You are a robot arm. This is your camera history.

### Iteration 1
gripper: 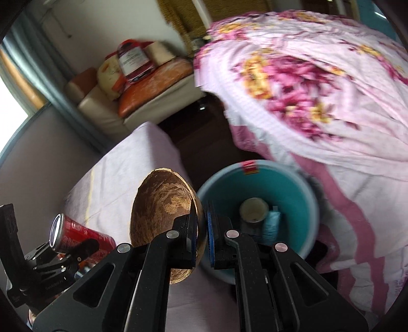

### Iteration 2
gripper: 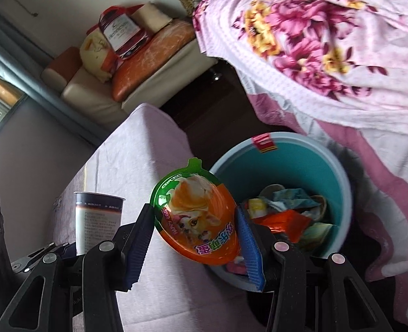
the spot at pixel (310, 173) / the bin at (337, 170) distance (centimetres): 10
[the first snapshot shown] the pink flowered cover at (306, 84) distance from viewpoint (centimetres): 20
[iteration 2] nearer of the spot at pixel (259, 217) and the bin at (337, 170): bin at (337, 170)
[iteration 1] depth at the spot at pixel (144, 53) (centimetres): 105
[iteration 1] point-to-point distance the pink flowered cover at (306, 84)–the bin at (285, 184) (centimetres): 20
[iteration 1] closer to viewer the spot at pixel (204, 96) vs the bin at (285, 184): bin at (285, 184)
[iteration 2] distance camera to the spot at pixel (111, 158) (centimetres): 45
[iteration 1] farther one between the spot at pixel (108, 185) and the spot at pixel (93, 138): spot at pixel (93, 138)
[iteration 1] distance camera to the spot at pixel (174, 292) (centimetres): 17
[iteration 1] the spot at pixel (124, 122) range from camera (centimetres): 103
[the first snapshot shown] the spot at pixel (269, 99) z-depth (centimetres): 27
